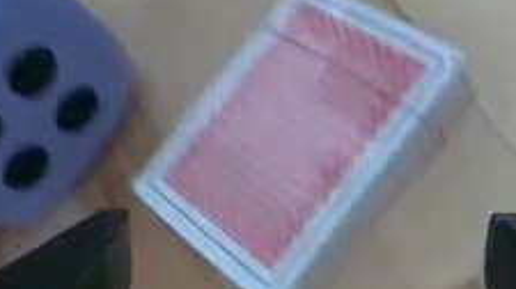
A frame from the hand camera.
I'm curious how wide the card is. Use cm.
Around 9.4 centimetres across.
